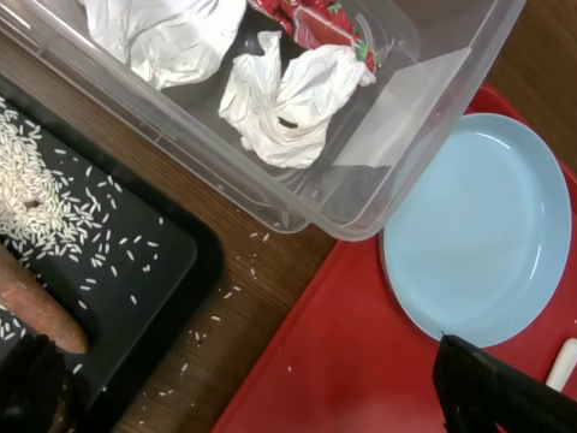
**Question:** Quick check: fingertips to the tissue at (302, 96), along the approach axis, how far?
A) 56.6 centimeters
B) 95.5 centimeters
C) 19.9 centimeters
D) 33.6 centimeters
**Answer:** C

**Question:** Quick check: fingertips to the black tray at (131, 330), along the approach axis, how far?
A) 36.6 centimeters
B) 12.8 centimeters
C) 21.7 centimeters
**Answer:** B

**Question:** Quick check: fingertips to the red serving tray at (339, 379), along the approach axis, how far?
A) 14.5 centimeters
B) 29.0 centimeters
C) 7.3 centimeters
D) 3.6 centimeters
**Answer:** A

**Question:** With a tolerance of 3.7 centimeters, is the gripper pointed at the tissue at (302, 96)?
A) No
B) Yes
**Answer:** A

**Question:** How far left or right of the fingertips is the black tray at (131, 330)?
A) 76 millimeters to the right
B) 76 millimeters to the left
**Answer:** B

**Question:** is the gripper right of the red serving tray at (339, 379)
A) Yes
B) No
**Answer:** B

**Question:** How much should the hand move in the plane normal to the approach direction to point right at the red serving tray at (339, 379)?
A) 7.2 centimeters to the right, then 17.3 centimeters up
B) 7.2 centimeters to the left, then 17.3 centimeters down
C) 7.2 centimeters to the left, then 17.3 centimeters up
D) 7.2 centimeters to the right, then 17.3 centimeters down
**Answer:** D

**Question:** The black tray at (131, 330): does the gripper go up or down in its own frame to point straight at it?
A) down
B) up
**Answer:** A

